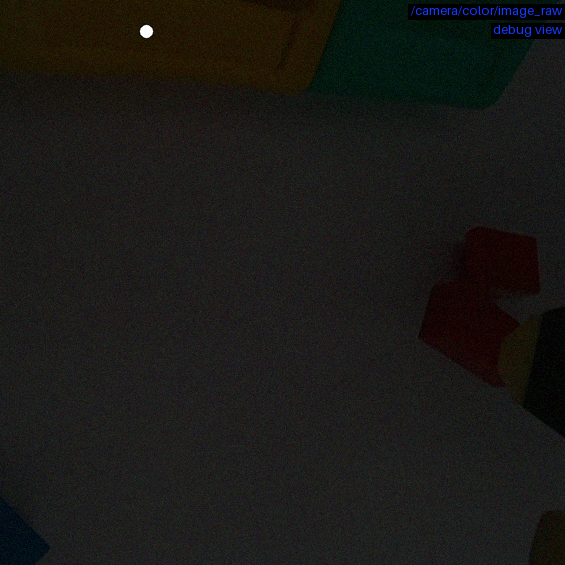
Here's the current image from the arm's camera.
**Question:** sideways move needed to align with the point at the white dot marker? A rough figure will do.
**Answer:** Left: 3 centimetres

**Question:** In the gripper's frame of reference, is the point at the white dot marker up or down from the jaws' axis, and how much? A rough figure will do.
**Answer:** Up: 8 centimetres

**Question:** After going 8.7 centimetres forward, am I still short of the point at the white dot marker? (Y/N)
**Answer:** Y

